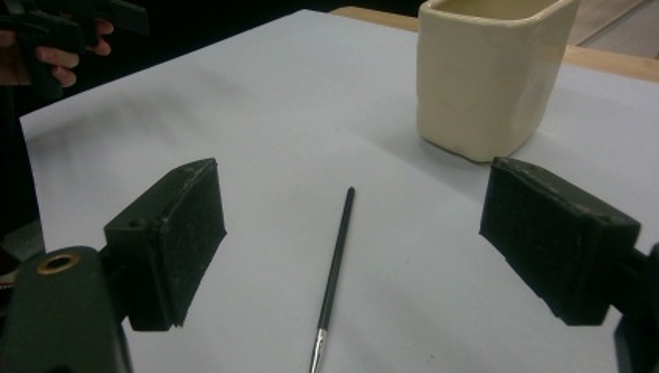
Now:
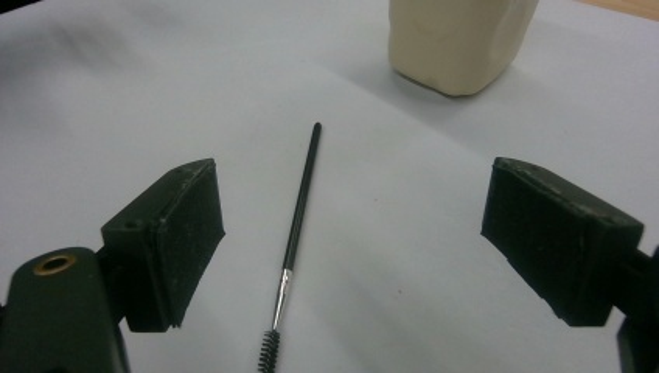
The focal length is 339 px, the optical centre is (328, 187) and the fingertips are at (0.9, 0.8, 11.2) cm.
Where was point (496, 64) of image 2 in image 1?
[520, 133]
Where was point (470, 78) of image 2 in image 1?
[495, 144]
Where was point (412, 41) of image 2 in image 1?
[439, 113]
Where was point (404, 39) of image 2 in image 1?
[432, 112]
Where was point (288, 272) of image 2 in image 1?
[322, 331]
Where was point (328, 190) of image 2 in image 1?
[361, 252]
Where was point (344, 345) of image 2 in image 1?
out of view
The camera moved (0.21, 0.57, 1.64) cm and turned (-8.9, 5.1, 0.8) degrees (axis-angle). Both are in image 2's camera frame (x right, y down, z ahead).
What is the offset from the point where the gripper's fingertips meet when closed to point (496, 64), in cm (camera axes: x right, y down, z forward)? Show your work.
In image 1: (520, 133)
Lens distortion: small, but the shift is too small to rely on once the turn is undone
Depth ≈ 23.4 cm
Right of the camera ≈ 11.8 cm
Down from the camera ≈ -8.6 cm
Offset = (right, down, depth) - fingertips = (11.8, -8.6, 23.4) - (0.9, 0.8, 11.2) = (10.9, -9.4, 12.2) cm
Between the fingers? no
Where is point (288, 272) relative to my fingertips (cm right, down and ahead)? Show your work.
In image 1: (322, 331)
Lens distortion: small
Without the rotation = (322, 331) rotated by (8.9, -5.1, -0.8) degrees = (294, 273)
Parallax in x = 294 - 288 = 6 px, too small to triangulate
Depth ≈ 17.4 cm
Right of the camera = (x - centre x) * depth / focal length = (288 - 328) * 17.4 / 339 = -2.1 cm
Down from the camera = (y - centre y) * depth / focal length = (272 - 187) * 17.4 / 339 = 4.4 cm
Offset = (right, down, depth) - fingertips = (-2.1, 4.4, 17.4) - (0.9, 0.8, 11.2) = (-3.0, 3.6, 6.2) cm
Between the fingers? no
